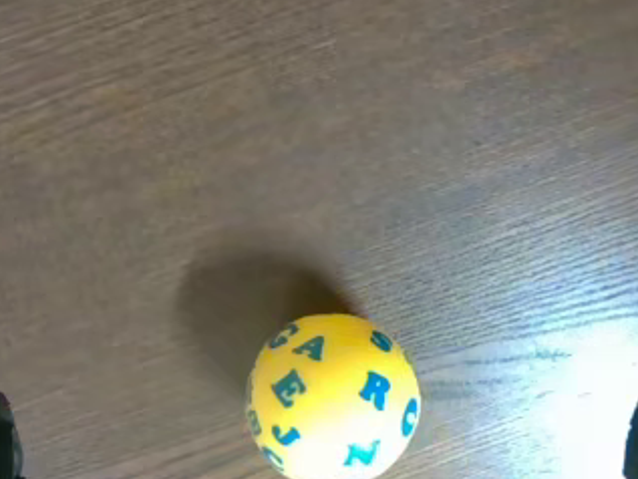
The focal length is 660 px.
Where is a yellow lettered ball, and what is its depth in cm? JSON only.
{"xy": [333, 393], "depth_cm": 22.8}
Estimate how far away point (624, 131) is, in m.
0.286
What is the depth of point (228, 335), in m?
0.282
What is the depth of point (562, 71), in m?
0.279
